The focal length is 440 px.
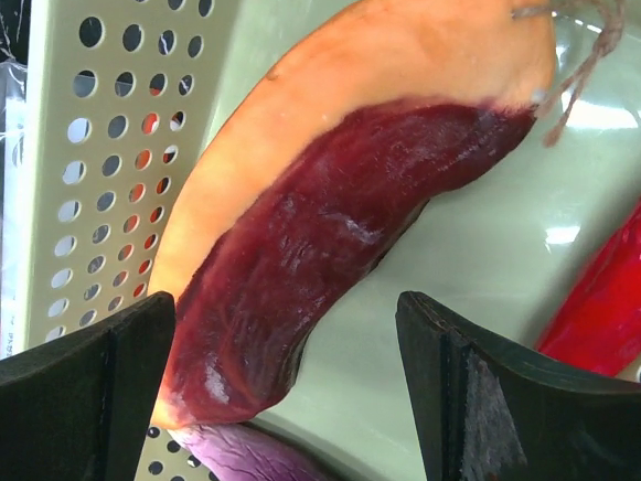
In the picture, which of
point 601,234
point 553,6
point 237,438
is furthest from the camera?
point 237,438

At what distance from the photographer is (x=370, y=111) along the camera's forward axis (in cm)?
14.0

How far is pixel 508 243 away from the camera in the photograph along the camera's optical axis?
6.42 inches

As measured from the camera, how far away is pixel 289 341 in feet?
0.64

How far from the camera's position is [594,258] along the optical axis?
14.6 centimetres

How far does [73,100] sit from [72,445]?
0.11m

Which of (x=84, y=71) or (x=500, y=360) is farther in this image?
(x=84, y=71)

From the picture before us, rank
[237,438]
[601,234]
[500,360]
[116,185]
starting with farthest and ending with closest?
[237,438] → [116,185] → [601,234] → [500,360]

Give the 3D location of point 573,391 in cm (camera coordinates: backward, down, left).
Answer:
(-5.5, 1.9, -3.2)

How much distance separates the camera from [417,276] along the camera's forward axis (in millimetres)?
180

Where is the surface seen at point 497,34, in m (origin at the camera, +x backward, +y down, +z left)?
(-0.121, -0.057, -0.049)

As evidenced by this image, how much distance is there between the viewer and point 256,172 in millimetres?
161

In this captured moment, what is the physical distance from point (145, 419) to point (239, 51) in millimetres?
141

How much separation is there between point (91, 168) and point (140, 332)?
0.07 m

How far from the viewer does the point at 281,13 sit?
0.17 metres

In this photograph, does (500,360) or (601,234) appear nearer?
(500,360)

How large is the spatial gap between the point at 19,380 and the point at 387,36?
124mm

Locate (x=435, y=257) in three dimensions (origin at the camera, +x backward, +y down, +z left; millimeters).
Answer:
(-175, 7, -46)

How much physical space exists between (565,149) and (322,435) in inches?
6.89

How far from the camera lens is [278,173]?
6.25 inches

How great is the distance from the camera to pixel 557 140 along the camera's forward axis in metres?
0.15

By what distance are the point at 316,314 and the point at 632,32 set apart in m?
0.14

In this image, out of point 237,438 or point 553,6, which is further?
point 237,438
